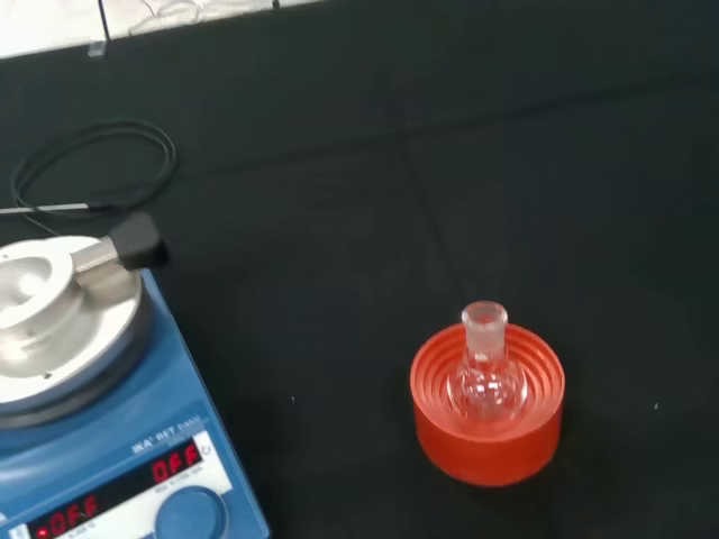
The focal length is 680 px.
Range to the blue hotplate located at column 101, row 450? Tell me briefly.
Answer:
Measured from the camera, the blue hotplate located at column 101, row 450 is 415 millimeters away.
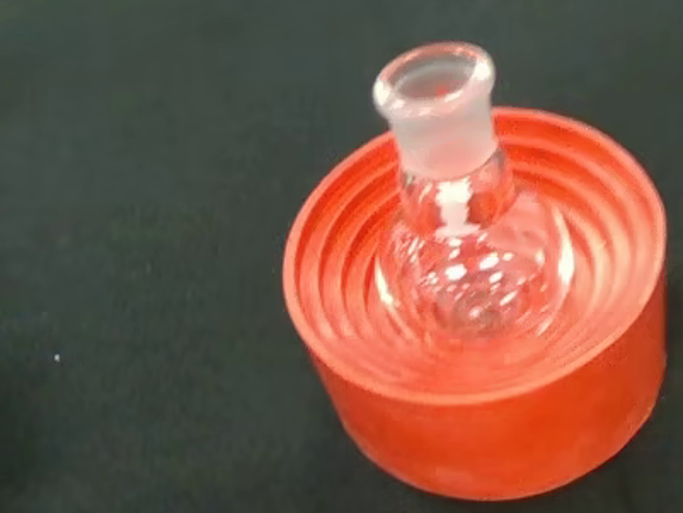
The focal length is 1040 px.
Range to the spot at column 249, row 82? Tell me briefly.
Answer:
Measured from the camera, the spot at column 249, row 82 is 382 millimeters away.
